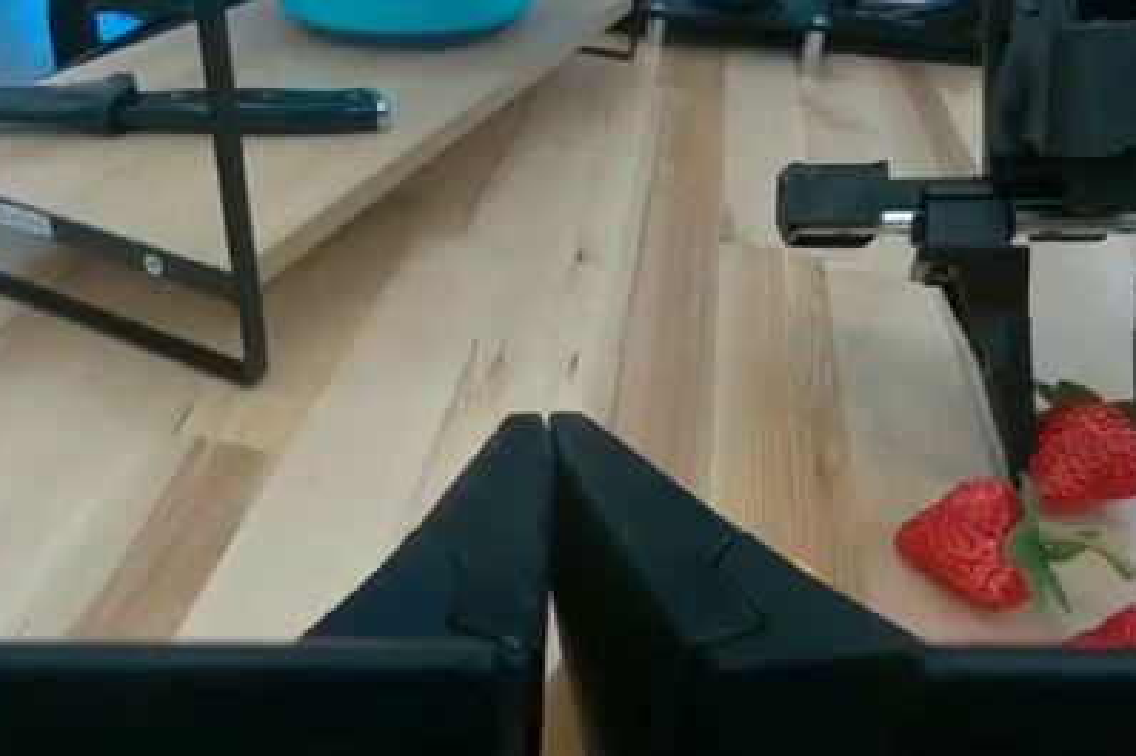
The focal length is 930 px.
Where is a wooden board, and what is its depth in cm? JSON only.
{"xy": [129, 184], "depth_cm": 35.1}
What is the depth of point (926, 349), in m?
0.348
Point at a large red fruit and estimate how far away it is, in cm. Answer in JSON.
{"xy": [1091, 457], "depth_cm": 26.5}
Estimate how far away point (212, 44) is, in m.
0.258
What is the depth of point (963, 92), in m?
0.580
